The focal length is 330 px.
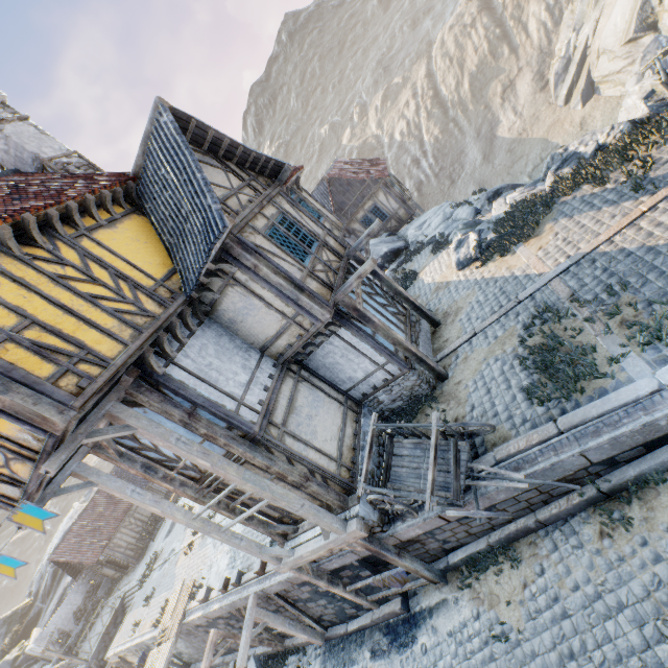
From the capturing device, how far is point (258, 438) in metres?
7.57

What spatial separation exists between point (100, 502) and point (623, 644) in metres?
37.3

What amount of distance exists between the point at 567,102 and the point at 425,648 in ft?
136

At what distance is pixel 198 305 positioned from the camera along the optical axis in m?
8.45

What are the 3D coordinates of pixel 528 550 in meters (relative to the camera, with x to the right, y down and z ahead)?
(4.23, 4.71, 7.26)

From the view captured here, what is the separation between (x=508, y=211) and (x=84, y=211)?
488 inches

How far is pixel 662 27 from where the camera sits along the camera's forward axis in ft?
74.0

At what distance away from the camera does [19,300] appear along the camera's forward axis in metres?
5.52

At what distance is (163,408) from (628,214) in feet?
36.9

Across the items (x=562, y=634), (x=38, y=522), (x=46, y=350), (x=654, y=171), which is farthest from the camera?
(x=654, y=171)

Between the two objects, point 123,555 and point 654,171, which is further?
point 123,555

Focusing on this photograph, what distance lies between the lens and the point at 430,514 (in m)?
7.34

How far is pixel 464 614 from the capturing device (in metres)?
7.91

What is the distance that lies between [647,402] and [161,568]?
2704 cm

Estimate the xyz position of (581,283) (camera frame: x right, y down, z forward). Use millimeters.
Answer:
(5781, -1181, 7789)

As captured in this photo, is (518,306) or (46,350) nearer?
(46,350)

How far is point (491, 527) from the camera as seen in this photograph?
7.78 metres

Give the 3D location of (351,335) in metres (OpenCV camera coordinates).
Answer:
(0.48, 0.04, 9.22)

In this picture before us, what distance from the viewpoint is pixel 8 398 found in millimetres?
4656

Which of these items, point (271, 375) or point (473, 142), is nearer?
point (271, 375)

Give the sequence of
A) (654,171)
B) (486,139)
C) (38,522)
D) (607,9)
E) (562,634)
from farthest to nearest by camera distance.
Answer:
(486,139) → (607,9) → (654,171) → (562,634) → (38,522)

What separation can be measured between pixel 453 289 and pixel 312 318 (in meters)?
6.54

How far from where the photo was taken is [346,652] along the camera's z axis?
1087cm
